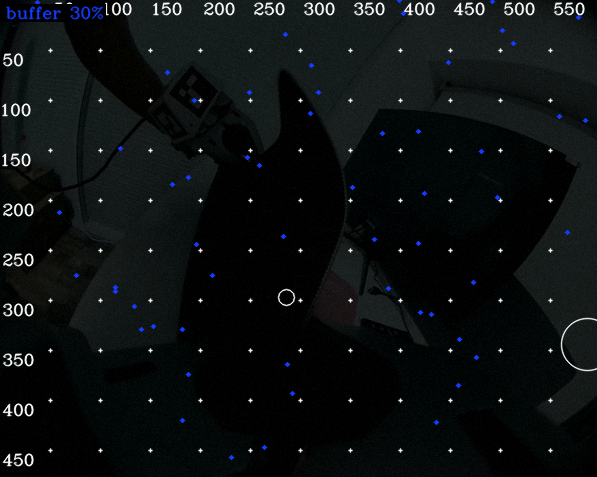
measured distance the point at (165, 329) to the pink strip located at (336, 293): 10.4 in
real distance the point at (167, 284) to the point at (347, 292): 11.7 in
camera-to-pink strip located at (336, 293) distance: 11.5 in
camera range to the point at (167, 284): 6.4 in
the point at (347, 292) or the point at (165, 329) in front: the point at (165, 329)
